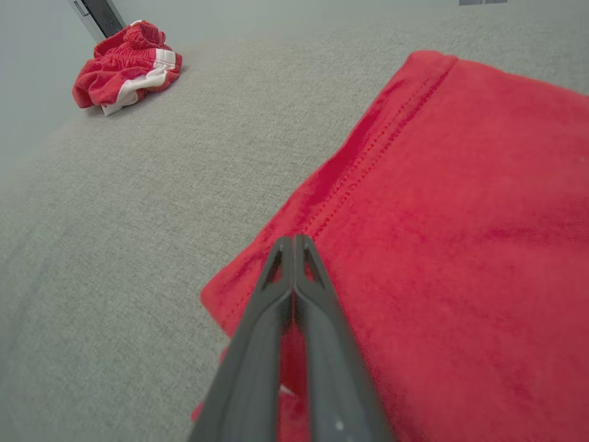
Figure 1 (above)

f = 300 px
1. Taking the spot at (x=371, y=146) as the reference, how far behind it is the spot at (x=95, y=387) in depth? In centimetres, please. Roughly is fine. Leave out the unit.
2
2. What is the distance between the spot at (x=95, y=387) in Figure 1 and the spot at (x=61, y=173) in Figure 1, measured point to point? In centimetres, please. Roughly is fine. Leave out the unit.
23
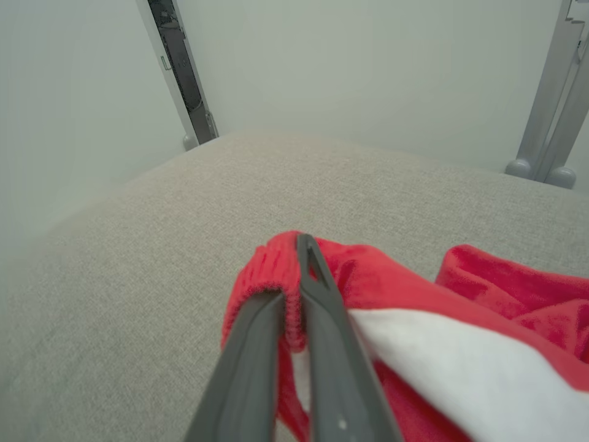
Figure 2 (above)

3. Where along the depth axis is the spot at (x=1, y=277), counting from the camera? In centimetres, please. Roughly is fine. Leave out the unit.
33
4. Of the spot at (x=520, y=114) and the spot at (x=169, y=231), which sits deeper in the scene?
spot at (x=520, y=114)
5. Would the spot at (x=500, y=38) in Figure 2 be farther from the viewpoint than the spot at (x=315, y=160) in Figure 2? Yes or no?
yes
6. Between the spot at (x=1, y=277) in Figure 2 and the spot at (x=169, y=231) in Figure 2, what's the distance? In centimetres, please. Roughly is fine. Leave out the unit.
22
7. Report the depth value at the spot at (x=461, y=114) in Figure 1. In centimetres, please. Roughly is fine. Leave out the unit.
12
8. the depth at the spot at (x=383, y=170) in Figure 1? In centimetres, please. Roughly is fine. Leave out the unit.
12
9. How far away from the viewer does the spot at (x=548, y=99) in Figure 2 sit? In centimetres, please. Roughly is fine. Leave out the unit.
50
